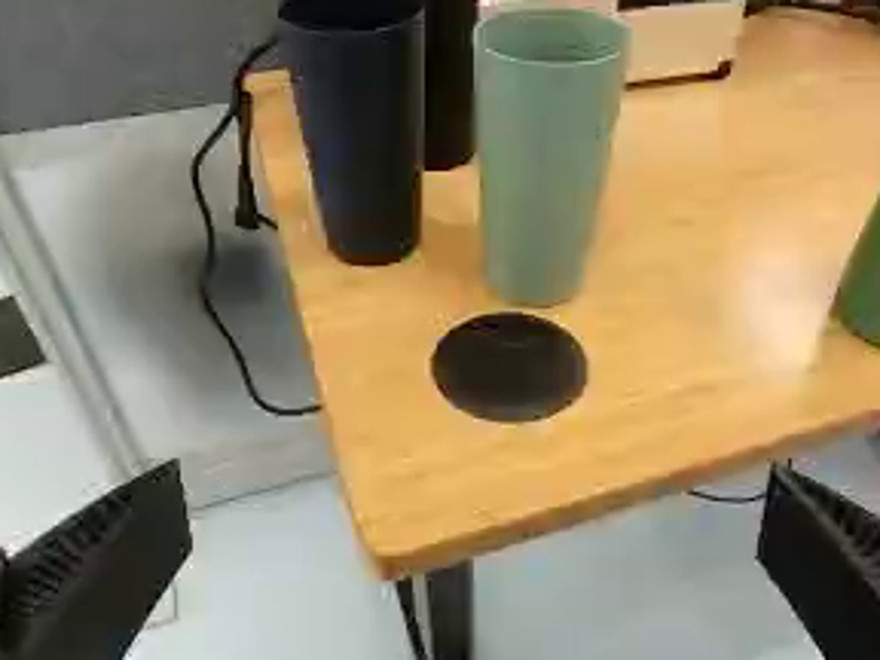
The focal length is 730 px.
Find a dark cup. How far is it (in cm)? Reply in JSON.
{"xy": [349, 41], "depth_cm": 40.2}
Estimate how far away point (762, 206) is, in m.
0.58
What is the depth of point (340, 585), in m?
1.07
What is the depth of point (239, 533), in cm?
113.5
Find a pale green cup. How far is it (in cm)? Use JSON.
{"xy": [548, 203], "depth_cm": 42.5}
